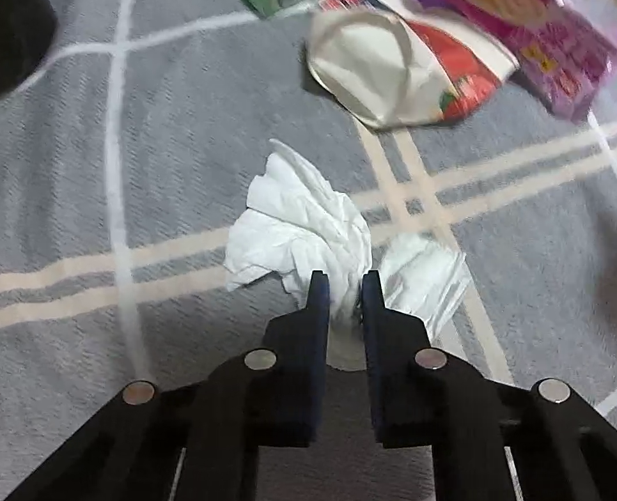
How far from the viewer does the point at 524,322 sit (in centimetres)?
14.5

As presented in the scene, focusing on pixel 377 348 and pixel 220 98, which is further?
pixel 220 98

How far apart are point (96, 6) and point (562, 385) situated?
27.7 cm

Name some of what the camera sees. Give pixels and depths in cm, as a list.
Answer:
- crumpled white tissue (306, 227): 14.2 cm
- grey checked cloth (31, 182): 15.4 cm
- purple snack wrapper (530, 16): 13.5 cm

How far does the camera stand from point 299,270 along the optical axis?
0.14 m

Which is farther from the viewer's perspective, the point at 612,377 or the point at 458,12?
the point at 458,12

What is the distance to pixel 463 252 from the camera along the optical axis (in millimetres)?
153

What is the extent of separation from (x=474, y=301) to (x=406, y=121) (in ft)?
0.27

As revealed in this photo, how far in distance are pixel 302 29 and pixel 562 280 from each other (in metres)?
0.18

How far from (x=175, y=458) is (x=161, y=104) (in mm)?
152

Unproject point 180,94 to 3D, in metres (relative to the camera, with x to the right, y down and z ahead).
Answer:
(-0.062, -0.071, 0.168)

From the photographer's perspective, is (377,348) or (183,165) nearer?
(377,348)

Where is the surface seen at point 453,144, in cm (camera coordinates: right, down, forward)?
(6.6, -4.7, 16.5)

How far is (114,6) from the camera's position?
0.18 metres

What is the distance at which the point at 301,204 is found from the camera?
14.3 cm

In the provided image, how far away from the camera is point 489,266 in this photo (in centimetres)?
15.1

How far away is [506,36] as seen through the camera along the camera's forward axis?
15.3cm

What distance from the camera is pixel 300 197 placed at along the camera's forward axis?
0.473 feet
